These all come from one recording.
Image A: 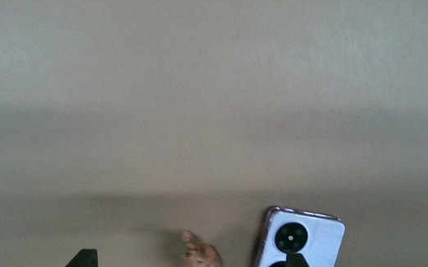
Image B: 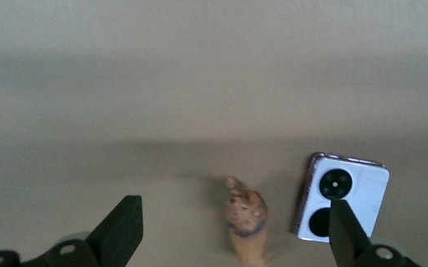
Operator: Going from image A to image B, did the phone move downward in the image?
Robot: No.
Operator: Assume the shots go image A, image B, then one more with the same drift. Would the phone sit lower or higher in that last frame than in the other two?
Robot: Higher.
